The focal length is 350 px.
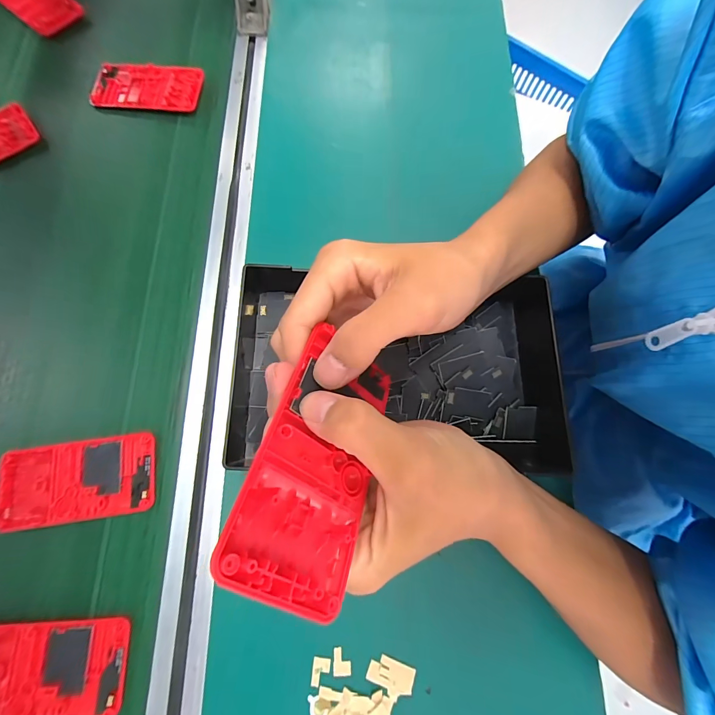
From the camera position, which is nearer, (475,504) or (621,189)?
(475,504)

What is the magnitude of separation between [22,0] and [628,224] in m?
0.70

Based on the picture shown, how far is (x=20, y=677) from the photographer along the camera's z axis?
0.25m

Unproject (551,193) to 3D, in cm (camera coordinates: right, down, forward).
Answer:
(14.4, -12.4, 26.1)

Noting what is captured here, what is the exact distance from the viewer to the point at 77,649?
10.03 inches

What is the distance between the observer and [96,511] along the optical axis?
0.28 m

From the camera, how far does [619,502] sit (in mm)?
346

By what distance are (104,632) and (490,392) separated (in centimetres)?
35.0

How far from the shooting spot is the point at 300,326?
17.4 cm

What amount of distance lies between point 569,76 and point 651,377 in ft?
3.47

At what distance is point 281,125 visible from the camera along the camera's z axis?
0.57 meters

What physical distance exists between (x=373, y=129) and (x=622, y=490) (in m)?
0.64

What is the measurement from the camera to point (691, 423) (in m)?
0.21

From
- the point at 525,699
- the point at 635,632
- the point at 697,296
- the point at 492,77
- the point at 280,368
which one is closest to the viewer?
the point at 280,368

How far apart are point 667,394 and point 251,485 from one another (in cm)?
23.6

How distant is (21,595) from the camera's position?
786 millimetres

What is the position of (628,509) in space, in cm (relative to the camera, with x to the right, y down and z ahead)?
(25.5, 14.2, 34.8)

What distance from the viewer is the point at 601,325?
26.6 centimetres

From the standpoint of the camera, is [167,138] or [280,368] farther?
[167,138]

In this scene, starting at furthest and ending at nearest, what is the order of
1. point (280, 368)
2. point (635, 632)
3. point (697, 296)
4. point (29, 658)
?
point (29, 658)
point (635, 632)
point (697, 296)
point (280, 368)

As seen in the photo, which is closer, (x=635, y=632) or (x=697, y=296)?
(x=697, y=296)

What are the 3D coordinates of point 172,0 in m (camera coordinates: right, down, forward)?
(-0.267, -0.514, 0.459)

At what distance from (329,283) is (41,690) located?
1.162 feet
